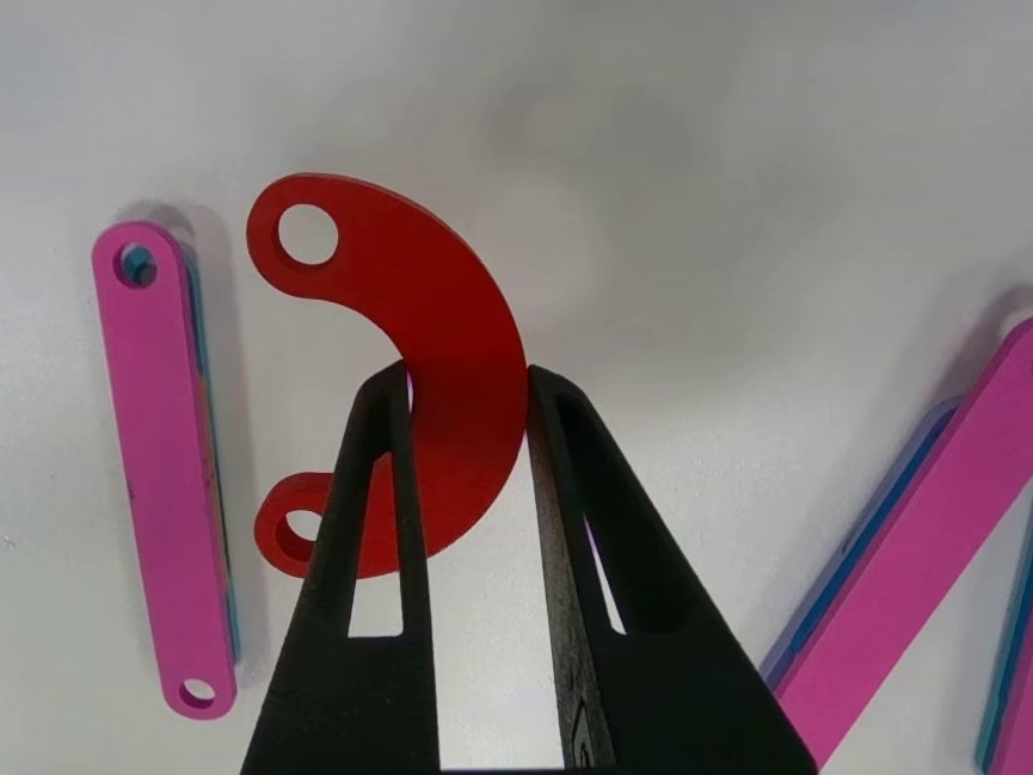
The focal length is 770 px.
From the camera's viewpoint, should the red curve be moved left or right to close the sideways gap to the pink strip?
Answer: left
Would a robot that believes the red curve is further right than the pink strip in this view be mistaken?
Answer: no
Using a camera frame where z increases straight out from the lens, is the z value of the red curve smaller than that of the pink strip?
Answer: yes
